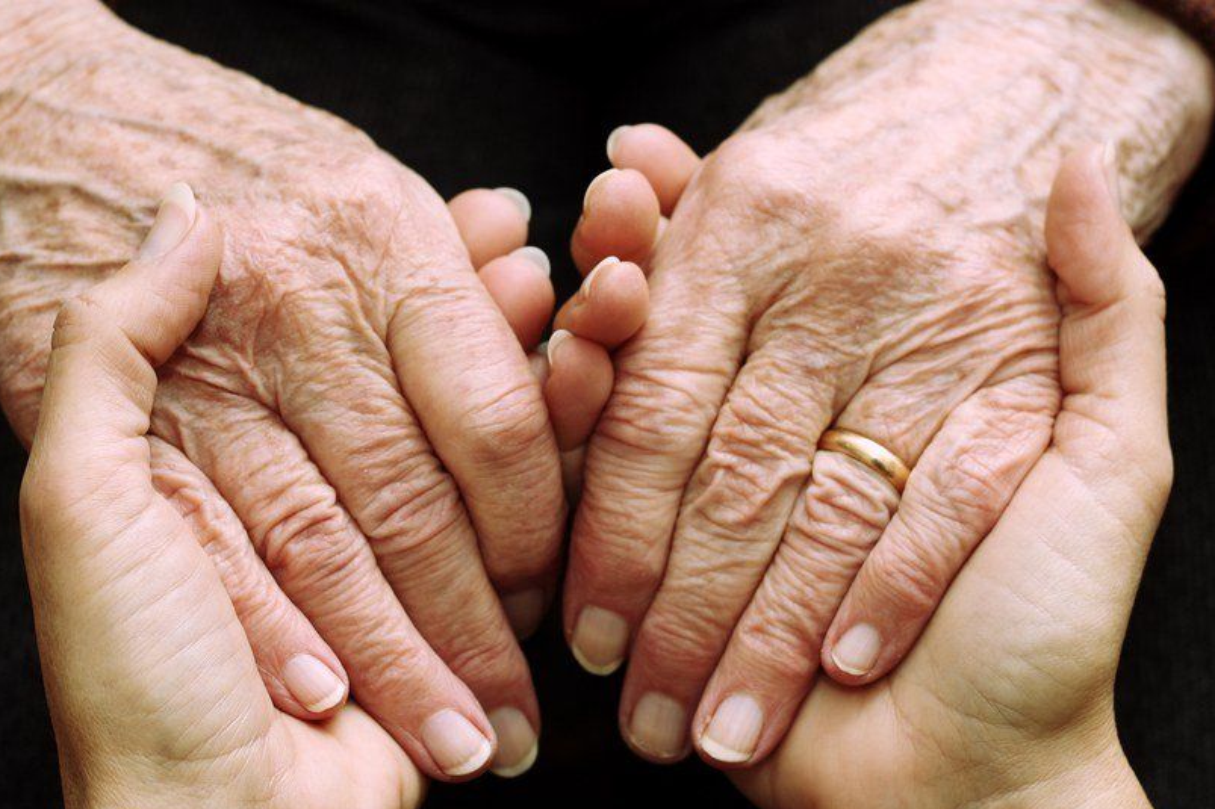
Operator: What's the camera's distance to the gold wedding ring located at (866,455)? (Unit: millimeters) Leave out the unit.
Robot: 318
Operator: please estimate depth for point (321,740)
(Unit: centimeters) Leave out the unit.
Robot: 30.8
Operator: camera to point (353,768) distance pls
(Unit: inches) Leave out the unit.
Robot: 12.1
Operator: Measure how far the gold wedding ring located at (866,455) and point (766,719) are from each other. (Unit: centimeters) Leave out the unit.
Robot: 5.9
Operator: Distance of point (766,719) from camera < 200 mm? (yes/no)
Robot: No
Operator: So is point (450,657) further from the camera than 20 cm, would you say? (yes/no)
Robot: Yes
